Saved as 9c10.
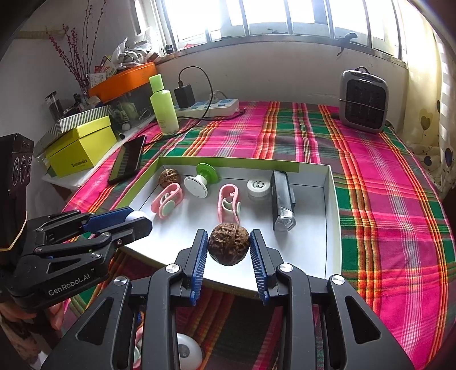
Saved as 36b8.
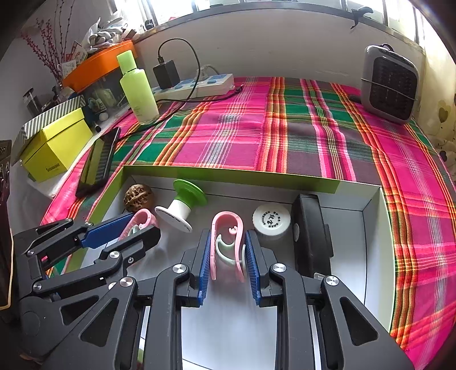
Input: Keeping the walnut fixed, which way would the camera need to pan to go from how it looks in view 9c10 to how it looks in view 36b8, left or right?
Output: Right
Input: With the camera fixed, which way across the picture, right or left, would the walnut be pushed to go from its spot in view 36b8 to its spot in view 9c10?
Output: Right
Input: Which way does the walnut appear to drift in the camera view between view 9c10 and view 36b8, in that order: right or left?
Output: Left
